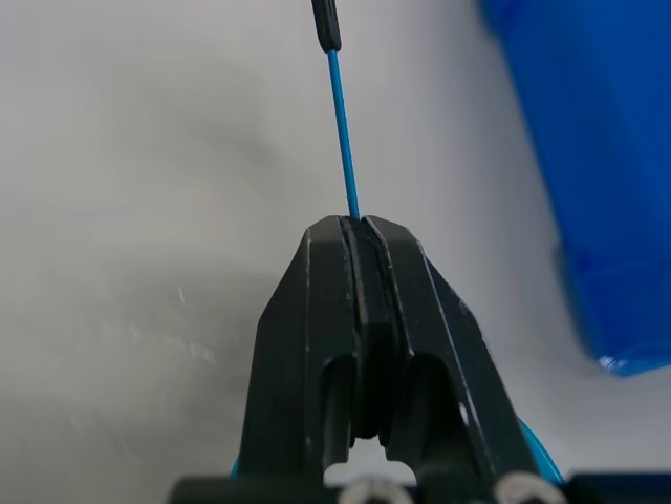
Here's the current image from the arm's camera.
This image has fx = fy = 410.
Nearer to camera: the surface at (407, 438), or the surface at (327, 49)?
Answer:
The surface at (407, 438).
The surface at (396, 273) is how far from the camera? A rough figure will do.
Answer:
7 cm.
Can you tell me which is farther away, the surface at (285, 306) or the surface at (133, 315)?
Answer:
The surface at (133, 315).
Tell me how far into the scene the surface at (482, 344) sits, measured from the camera. A rough figure will do.
Answer:
6 cm.
How far off is the surface at (332, 279) from whoever took this picture? A rough figure will do.
Answer:
6 cm.
